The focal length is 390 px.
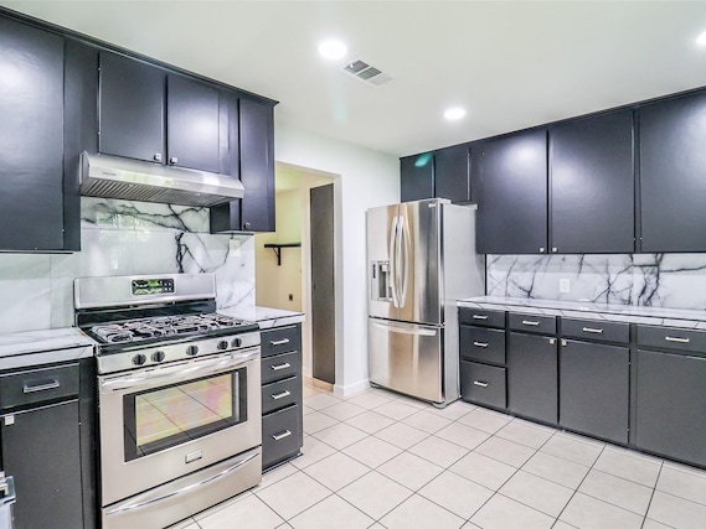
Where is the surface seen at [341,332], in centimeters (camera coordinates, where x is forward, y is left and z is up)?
(387, 11, -68)

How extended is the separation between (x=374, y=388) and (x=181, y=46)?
3350mm

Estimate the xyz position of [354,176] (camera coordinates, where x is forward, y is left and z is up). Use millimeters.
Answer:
(3943, -15, 889)

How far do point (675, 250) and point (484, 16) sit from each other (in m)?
2.19

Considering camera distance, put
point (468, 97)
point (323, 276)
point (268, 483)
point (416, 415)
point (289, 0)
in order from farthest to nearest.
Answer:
1. point (323, 276)
2. point (416, 415)
3. point (468, 97)
4. point (268, 483)
5. point (289, 0)

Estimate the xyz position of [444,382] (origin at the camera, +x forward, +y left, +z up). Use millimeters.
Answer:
(3513, -829, -1061)

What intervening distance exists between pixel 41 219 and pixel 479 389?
338 centimetres

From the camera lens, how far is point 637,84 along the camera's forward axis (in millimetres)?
2588

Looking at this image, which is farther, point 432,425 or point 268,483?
point 432,425

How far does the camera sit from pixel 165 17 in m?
1.88

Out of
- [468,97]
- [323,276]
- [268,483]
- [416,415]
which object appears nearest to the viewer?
[268,483]

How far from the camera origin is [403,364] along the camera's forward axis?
3725mm

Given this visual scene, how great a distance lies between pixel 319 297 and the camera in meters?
4.19

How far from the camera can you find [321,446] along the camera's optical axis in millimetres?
2809

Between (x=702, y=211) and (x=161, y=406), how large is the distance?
3593mm

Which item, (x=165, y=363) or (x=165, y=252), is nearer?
(x=165, y=363)

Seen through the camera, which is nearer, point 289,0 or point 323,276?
point 289,0

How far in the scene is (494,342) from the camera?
340 cm

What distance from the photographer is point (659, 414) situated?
2586mm

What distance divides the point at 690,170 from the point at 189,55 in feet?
11.0

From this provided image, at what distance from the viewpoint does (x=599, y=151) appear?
10.1ft

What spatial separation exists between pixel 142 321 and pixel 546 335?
2909 mm

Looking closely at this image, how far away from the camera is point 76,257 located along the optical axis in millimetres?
2273
